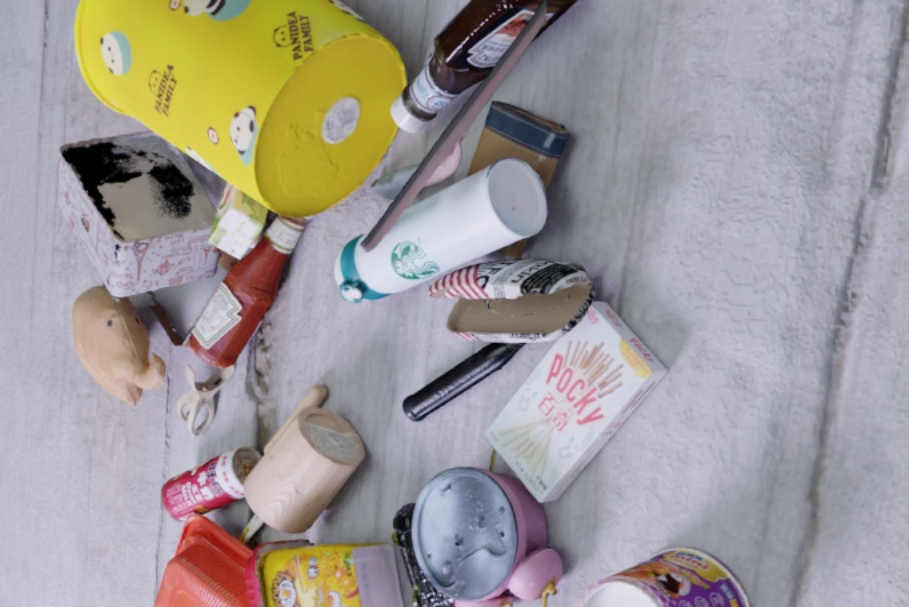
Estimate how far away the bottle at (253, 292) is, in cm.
128.3
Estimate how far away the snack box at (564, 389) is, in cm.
102.0
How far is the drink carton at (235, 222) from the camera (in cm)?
125.6
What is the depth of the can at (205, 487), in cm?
135.0
